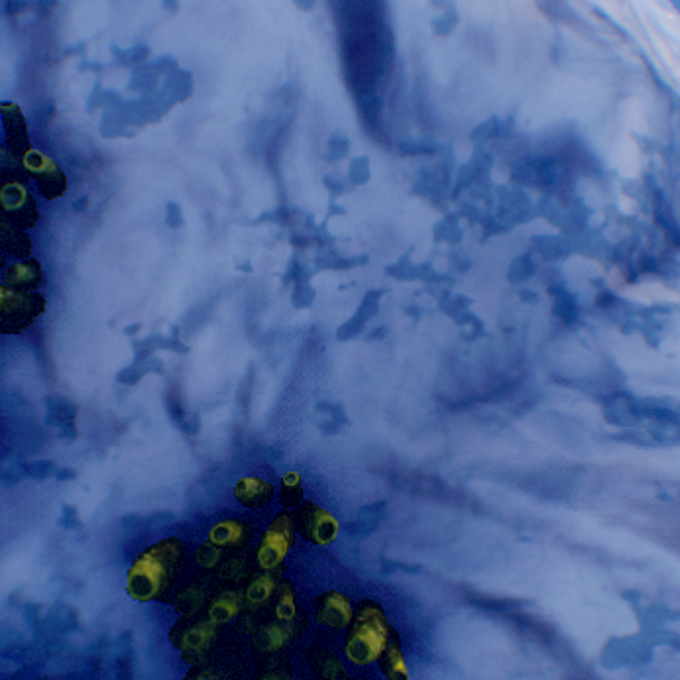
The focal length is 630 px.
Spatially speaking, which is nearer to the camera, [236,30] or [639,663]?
[639,663]

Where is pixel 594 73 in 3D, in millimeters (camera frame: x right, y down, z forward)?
(1314, -1356, 3551)

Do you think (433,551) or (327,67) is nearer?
(433,551)

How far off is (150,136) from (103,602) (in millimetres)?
2408

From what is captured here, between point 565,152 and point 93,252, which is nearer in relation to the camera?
point 93,252

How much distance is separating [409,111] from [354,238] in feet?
2.25

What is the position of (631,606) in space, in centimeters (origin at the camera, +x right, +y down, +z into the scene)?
(134, 123, 283)

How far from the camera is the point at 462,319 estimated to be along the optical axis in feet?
10.9

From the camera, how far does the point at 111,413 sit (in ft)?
10.7

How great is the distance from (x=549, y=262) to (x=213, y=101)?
188cm

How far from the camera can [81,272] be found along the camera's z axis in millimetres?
3286

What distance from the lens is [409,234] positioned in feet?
10.9

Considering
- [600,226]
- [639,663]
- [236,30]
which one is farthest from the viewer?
[600,226]

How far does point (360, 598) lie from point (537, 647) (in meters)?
0.86

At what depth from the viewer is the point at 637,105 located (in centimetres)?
360

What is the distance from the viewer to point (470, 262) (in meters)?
3.37

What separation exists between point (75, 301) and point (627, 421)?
113 inches

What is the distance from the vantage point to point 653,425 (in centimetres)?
314

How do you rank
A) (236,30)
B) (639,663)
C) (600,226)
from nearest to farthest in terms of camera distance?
(639,663), (236,30), (600,226)

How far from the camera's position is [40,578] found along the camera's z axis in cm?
314

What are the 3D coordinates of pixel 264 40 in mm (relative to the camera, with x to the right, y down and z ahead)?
(-372, -1415, 3215)

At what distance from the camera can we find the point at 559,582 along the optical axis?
9.52 feet

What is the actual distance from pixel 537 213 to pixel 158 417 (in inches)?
88.8
